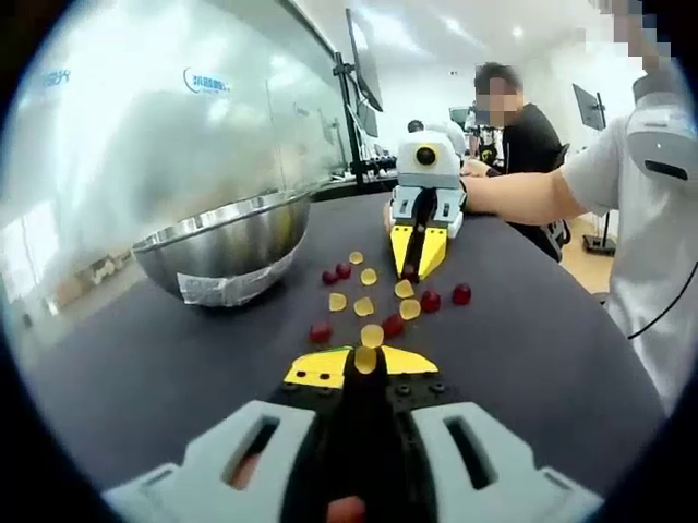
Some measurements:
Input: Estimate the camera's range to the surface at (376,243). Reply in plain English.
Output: Roughly 0.318 m from the viewpoint.
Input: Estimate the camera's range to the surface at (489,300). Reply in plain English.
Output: Roughly 0.157 m from the viewpoint.
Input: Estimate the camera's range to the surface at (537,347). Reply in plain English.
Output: Roughly 0.100 m from the viewpoint.
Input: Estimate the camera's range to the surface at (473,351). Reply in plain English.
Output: Roughly 0.116 m from the viewpoint.
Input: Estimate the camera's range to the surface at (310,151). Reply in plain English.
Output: Roughly 1.489 m from the viewpoint.
